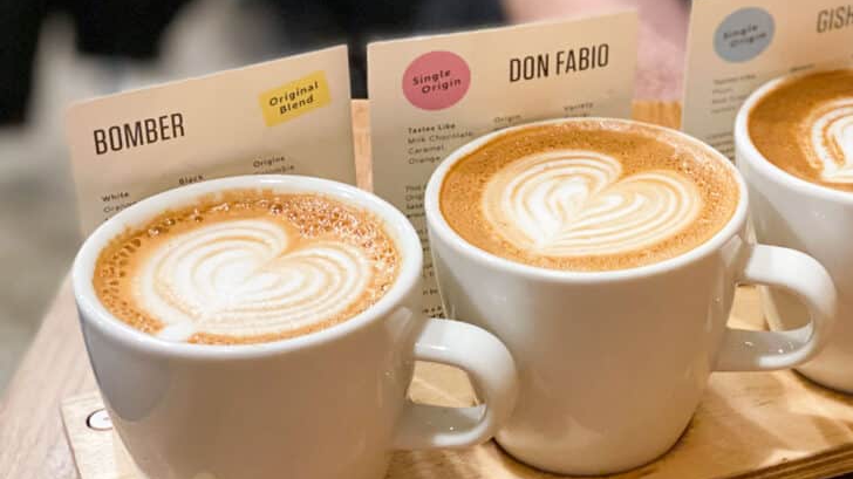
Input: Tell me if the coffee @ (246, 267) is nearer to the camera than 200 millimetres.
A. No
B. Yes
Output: A
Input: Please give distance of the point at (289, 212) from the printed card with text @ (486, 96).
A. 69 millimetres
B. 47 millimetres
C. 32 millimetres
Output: A
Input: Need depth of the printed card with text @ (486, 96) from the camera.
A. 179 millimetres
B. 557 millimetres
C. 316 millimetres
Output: B
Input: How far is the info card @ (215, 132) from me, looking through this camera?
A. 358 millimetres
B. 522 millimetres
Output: B
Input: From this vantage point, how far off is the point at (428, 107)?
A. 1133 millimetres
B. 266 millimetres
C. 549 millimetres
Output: C
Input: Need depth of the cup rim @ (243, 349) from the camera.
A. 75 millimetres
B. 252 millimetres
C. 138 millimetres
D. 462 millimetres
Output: D
